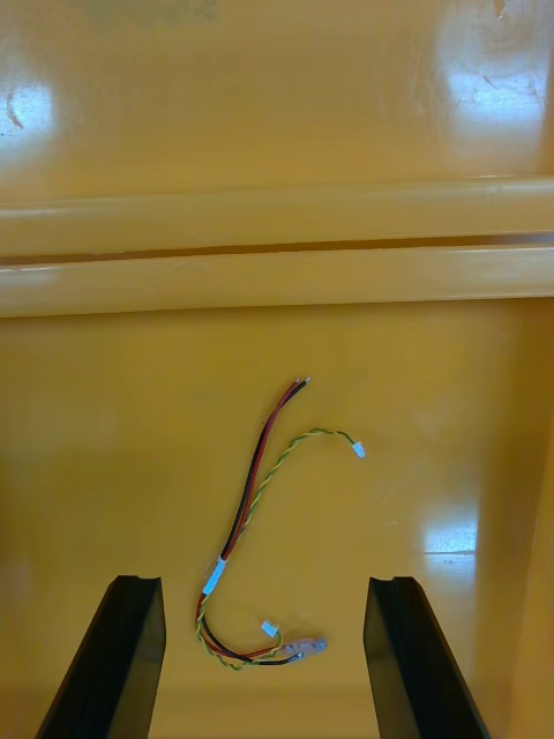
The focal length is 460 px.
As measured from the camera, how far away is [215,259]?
12.7cm

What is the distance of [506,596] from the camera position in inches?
9.38

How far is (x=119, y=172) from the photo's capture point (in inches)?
7.14

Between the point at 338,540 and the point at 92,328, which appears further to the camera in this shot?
the point at 338,540

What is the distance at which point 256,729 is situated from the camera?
0.268 m

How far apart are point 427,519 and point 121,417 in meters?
0.156

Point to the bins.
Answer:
(278,248)

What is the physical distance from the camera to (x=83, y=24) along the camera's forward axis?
16.6 cm

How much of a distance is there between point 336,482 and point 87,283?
0.147 meters

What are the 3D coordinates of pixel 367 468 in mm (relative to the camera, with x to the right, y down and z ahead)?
(48, 47, 217)

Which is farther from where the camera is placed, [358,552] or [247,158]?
[358,552]

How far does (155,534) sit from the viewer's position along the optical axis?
0.230 meters

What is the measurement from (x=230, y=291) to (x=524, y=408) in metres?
0.155

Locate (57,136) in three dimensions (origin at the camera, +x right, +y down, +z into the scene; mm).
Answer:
(-83, -92, 178)

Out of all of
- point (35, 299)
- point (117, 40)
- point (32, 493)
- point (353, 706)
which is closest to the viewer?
point (35, 299)

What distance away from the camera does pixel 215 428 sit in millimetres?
212

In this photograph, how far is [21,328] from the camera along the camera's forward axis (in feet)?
0.654

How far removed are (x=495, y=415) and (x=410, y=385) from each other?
4.3 centimetres
